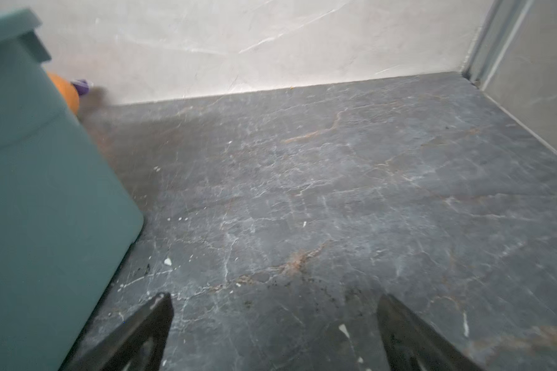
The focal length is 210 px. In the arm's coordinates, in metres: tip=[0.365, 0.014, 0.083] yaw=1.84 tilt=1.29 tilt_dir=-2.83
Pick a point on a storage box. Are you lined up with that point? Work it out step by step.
Storage box: at (52, 189)
Going straight down, the gripper lands at: (293, 344)
Gap right in the picture: about -0.156 m
Gap up in the picture: about 0.068 m
Picture right, in the arm's axes = (cos(yaw), sin(yaw)) = (cos(1.84), sin(1.84)) = (-0.266, 0.964)
Picture up, in the arm's axes = (-sin(yaw), cos(yaw)) = (-0.964, -0.266)
Move = gap right * picture right + gap up * picture up = -0.156 * (-0.266, 0.964) + 0.068 * (-0.964, -0.266) = (-0.024, -0.168) m
Target = tip + move = (0.365, 0.014) + (-0.024, -0.168) = (0.341, -0.154) m
Distance to move = sqrt((-0.024)^2 + (-0.168)^2) = 0.170 m
Lined up (within 0.02 m)? 0.170 >= 0.02, so no
